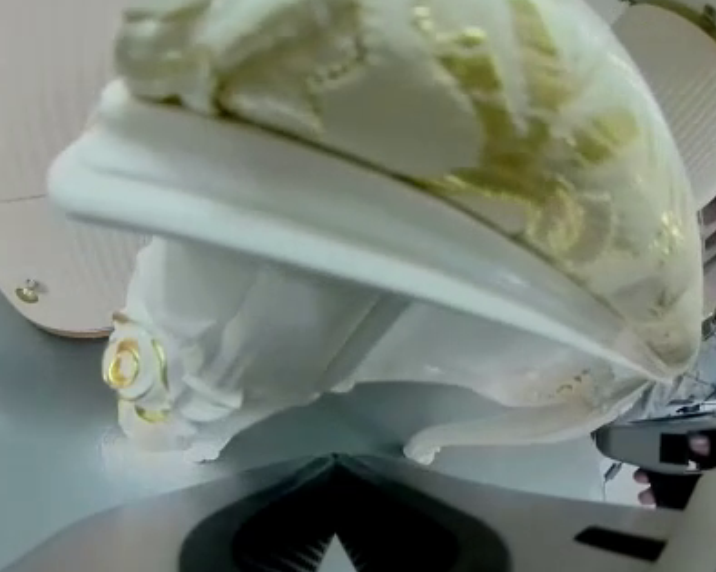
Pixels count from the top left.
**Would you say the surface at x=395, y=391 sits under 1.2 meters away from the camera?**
Yes

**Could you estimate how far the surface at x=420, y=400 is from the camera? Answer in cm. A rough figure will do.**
48 centimeters

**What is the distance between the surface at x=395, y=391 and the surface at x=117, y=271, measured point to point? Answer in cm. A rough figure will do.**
45 centimeters

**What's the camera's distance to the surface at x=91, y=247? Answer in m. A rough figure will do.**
0.18 meters

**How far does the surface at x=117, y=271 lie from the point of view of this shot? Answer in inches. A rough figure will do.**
9 inches

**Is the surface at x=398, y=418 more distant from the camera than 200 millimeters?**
Yes

